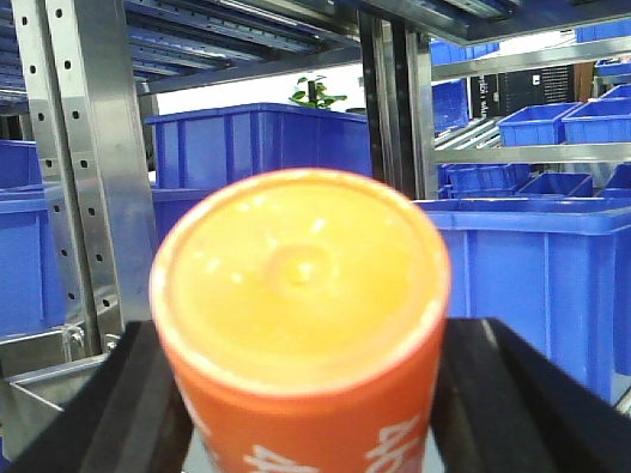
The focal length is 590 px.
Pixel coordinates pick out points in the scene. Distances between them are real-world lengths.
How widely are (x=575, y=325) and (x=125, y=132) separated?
0.434 metres

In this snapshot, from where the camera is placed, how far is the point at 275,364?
0.254 ft

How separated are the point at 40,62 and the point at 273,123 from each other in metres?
0.460

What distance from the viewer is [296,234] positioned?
90mm

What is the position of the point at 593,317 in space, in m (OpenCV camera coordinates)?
(0.217, 0.063, 0.475)

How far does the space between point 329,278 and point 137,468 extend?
0.035m

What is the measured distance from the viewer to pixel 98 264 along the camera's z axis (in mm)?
594

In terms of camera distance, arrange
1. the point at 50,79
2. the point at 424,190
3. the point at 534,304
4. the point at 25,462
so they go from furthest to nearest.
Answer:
the point at 424,190 → the point at 50,79 → the point at 534,304 → the point at 25,462

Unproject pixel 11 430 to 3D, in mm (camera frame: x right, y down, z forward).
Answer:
(-296, 189, 590)

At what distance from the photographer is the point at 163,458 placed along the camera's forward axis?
85 millimetres

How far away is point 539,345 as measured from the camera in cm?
50.0

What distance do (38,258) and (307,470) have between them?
721 mm

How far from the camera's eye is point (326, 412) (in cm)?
7.7

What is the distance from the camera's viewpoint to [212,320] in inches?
3.24

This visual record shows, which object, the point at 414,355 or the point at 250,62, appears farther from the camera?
the point at 250,62

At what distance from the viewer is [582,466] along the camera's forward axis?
0.074 metres

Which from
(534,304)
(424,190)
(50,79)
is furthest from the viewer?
(424,190)

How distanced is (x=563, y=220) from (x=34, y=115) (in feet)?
1.671

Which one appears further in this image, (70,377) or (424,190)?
(424,190)

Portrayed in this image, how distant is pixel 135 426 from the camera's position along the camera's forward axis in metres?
0.084

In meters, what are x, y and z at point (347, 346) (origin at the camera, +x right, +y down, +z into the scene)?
(0.004, 0.014, 0.079)

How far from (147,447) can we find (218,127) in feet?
3.197

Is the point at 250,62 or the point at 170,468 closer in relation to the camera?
the point at 170,468
